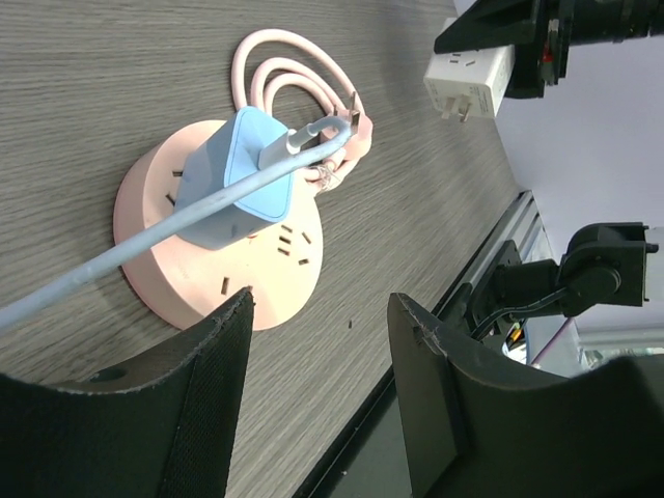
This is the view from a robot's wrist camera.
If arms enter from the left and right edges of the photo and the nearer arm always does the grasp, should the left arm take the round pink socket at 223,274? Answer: yes
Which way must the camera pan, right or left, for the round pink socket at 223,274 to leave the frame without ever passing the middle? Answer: right
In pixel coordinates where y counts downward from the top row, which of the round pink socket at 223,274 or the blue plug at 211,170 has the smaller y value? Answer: the blue plug
